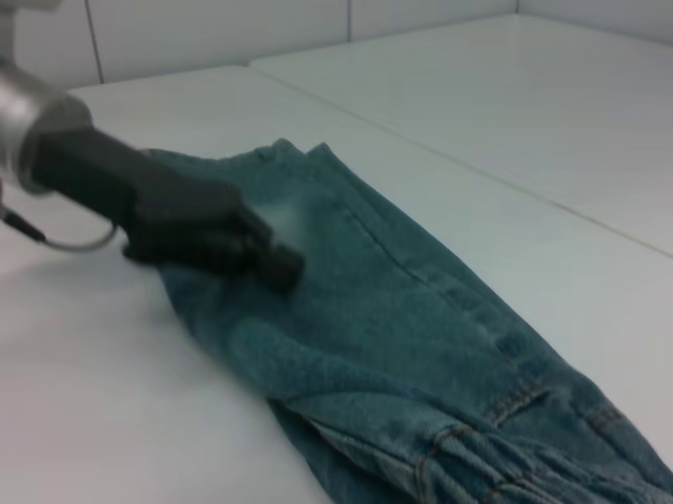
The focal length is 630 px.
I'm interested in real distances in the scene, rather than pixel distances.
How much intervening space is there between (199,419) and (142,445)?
28 millimetres

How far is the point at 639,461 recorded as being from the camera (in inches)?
11.31

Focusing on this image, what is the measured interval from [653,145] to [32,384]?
581 millimetres

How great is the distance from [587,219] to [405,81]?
1.307 ft

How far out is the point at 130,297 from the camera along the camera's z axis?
0.404 metres

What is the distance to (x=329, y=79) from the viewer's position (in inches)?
32.84

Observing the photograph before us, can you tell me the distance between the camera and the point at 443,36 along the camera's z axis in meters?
1.046

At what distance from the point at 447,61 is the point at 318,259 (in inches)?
22.84

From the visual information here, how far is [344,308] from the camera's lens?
385 mm

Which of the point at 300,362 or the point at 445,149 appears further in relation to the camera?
the point at 445,149

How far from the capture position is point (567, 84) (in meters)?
0.812

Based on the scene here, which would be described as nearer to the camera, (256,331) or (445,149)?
(256,331)

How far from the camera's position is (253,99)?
2.501ft

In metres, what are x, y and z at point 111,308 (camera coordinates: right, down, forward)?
(-0.143, 0.034, 0.395)

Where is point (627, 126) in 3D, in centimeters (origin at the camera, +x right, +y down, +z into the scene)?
(29.9, -13.4, 67.8)

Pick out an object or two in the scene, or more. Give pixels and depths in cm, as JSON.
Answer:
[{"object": "denim", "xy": [400, 315], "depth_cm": 37.7}]

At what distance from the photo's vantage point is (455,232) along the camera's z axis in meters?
0.480

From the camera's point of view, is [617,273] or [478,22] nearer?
[617,273]
